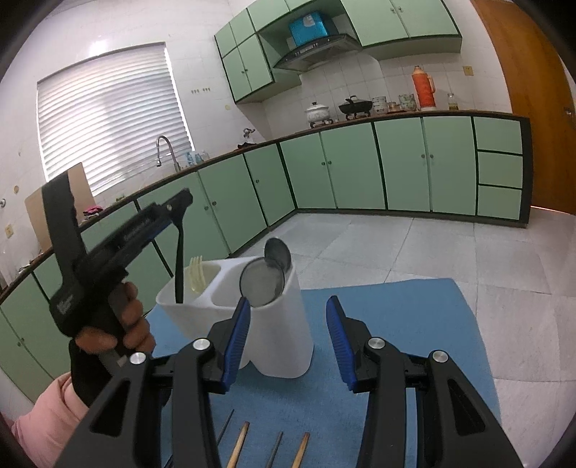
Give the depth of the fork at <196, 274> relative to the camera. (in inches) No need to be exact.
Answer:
9
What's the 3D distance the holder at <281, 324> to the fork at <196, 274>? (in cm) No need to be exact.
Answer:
13
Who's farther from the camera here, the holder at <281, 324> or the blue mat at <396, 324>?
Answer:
blue mat
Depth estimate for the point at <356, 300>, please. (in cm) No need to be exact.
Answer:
29
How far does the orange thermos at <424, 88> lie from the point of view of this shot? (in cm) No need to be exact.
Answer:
96
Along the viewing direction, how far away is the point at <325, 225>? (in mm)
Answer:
1785
